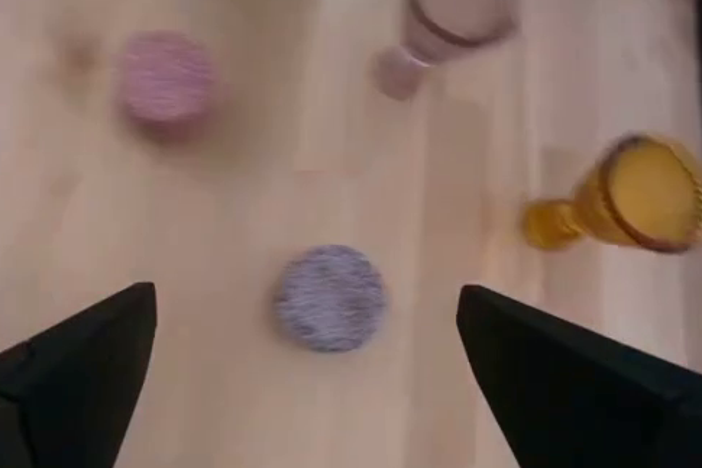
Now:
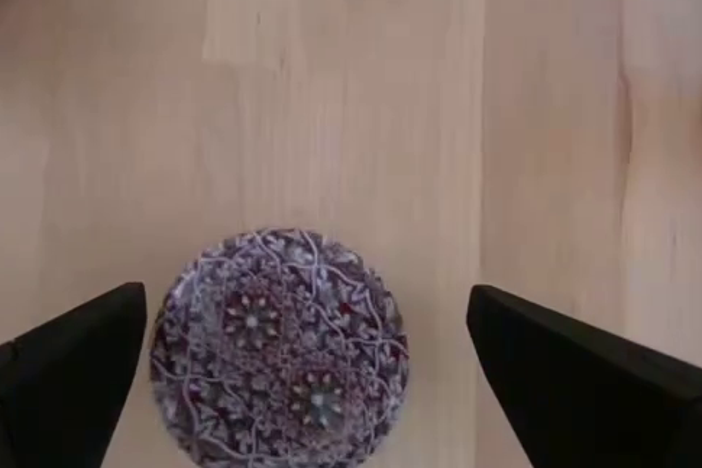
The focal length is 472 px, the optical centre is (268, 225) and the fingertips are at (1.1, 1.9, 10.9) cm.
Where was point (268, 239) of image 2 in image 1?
[331, 248]
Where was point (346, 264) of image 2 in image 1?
[363, 261]
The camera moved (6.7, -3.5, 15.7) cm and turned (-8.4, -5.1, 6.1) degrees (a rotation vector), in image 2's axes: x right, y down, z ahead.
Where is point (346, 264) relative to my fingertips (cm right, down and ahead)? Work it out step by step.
In image 1: (363, 261)
Lens distortion: small
With the camera's turn undone = (363, 261) rotated by (8.4, 5.1, -6.1) degrees = (407, 179)
Shift in y = 179 - 264 = -85 px
Pixels from centre = 179 - 225 = -46 px
Depth = (focal length * move down - pixels from centre * move ahead) / shift = (472 * (-3.5) - (-46) * 15.7) / (-85) = (-1652 - (-722.2)) / (-85) = -929.8 / (-85) = 10.9 cm
Right of the camera = (x - centre x) * depth / focal length = (346 - 268) * 10.9 / 472 = 1.8 cm
Down from the camera = (y - centre y) * depth / focal length = (264 - 225) * 10.9 / 472 = 0.9 cm
From the fingertips = (right, down, depth) - fingertips = (1.8, 0.9, 10.9) - (1.1, 1.9, 10.9) = (0.7, -1.0, 0.0) cm
Is that point where the fingertips would close? yes
